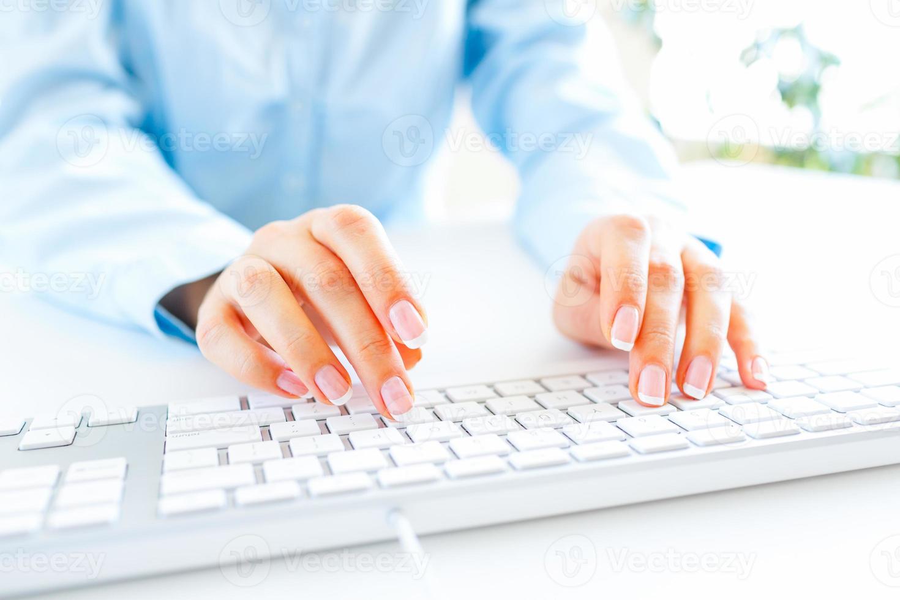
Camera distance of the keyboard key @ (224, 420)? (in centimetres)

Roughly 32.7 cm

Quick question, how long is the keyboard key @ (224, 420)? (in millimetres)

Roughly 41 mm

